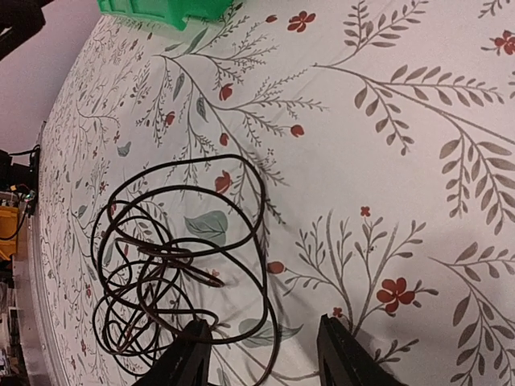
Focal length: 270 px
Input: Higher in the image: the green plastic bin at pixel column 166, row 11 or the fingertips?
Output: the green plastic bin at pixel column 166, row 11
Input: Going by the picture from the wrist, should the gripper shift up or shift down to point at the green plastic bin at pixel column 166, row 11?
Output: up
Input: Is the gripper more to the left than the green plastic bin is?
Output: no
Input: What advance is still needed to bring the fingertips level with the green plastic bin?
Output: around 12.4 cm
